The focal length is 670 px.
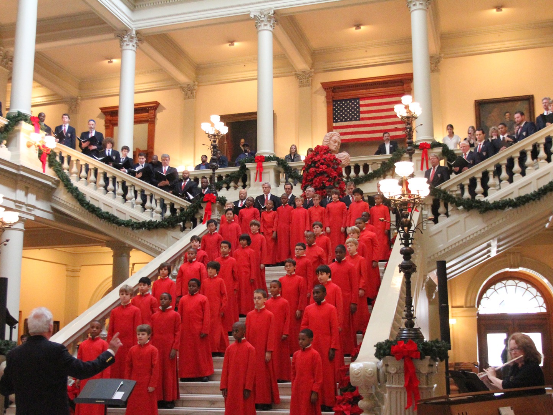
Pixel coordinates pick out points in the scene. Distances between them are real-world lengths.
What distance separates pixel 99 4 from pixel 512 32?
39.6 feet

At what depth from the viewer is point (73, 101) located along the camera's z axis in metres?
24.0

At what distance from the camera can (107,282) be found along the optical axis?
2203 cm

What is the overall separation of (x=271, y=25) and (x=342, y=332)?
1093 centimetres

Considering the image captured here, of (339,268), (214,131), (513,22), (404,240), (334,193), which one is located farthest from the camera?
(513,22)

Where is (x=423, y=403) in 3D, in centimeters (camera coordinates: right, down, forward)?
(112, 149, 509)

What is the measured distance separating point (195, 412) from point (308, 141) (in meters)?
13.8

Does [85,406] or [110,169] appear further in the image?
[110,169]

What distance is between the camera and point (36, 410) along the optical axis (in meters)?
5.05

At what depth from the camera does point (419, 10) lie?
16.6 meters

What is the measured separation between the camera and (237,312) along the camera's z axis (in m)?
10.7

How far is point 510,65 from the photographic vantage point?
2026 cm

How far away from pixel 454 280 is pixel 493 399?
45.5 ft

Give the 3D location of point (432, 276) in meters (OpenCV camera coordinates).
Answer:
(3.30, 1.45, 14.15)

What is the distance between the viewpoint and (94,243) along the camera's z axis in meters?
18.5

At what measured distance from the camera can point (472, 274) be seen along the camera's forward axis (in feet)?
61.3

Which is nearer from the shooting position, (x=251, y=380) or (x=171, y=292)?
(x=251, y=380)

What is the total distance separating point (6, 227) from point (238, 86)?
1417 centimetres

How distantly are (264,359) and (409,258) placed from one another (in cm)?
241

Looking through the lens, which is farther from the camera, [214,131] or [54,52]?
[54,52]

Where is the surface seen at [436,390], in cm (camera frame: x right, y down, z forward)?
(238, 273, 993)

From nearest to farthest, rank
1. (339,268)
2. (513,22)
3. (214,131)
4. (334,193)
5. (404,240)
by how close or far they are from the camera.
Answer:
1. (404,240)
2. (339,268)
3. (334,193)
4. (214,131)
5. (513,22)

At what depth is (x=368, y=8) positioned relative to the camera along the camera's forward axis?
1875 cm
